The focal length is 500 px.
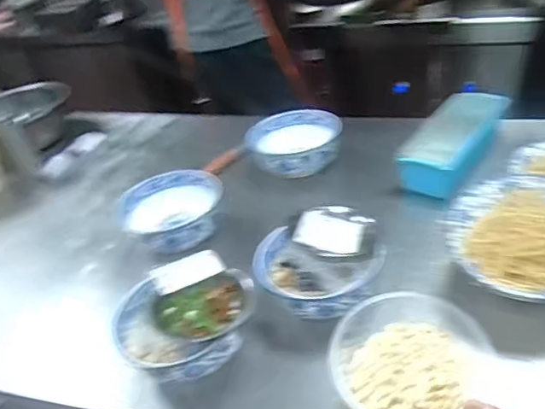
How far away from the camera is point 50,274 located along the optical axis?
3.411ft

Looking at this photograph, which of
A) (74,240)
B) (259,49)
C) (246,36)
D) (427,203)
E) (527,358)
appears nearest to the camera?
(527,358)

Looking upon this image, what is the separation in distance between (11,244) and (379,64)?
129.2 centimetres

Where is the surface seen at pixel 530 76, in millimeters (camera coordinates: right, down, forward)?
(898, -444, 1656)

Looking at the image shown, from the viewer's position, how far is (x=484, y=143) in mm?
874

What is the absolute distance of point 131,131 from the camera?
1.294 m

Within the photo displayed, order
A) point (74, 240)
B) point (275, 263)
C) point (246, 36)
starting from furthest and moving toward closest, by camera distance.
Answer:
point (246, 36)
point (74, 240)
point (275, 263)

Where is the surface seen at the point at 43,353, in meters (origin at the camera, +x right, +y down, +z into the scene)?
(-0.464, 0.309, 1.063)

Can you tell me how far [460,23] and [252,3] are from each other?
30.16 inches

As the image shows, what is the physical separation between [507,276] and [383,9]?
1.418 m

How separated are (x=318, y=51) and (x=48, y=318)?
46.69 inches

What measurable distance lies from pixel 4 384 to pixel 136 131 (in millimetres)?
630

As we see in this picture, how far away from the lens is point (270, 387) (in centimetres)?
73.0

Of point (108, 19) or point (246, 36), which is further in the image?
point (108, 19)

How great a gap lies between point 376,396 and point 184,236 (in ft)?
1.418

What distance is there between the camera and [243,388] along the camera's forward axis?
73.4cm

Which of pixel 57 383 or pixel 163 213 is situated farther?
pixel 57 383

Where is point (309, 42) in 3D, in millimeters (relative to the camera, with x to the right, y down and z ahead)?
(137, -574, 1796)

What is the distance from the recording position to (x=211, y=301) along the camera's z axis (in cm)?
63.2

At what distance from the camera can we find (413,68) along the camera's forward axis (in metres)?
1.728

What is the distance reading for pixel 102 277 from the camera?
1108mm

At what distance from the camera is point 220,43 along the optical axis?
4.592ft

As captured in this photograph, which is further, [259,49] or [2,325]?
[259,49]
